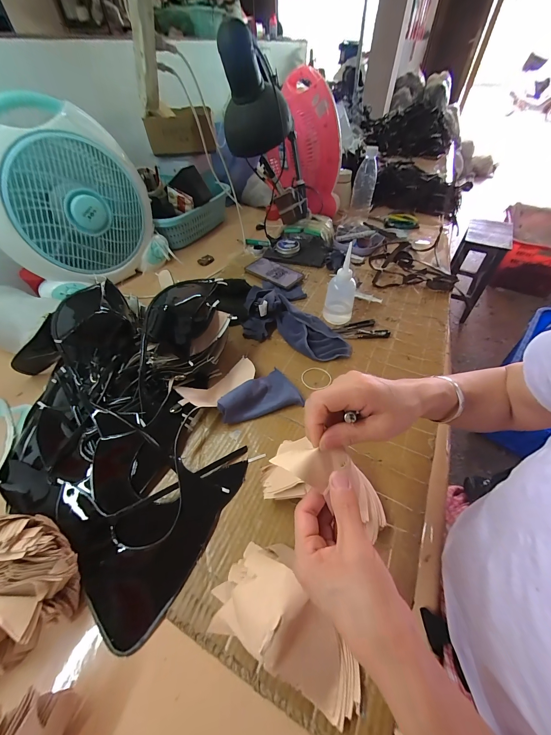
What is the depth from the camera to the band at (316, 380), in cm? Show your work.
Edges: (300, 379), (332, 379)
Actual size parallel to the image plane ≈ 6.1 cm
Size in pixels = 332 - 300 = 32 px
Focal length ≈ 270 px
Distance = focal length * actual size / size in pixels = 270 * 6.1 / 32 = 51.5 cm
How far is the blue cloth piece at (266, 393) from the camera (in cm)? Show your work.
Edges: (218, 409), (297, 387)
Actual size parallel to the image plane ≈ 14.6 cm
Size in pixels = sqrt((297 - 218)^2 + (409 - 387)^2) = 82 px
Distance = focal length * actual size / size in pixels = 270 * 14.6 / 82 = 48.1 cm
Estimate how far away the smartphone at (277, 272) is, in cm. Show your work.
Edges: (251, 263), (299, 284)
Actual size parallel to the image plane ≈ 14.3 cm
Size in pixels = sqrt((299 - 251)^2 + (284 - 263)^2) = 52 px
Distance = focal length * actual size / size in pixels = 270 * 14.3 / 52 = 74.2 cm
